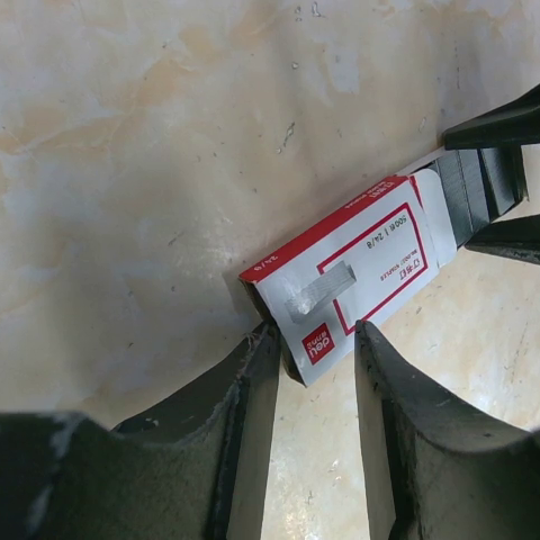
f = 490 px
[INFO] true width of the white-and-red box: 40 millimetres
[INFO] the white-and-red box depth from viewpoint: 152 millimetres
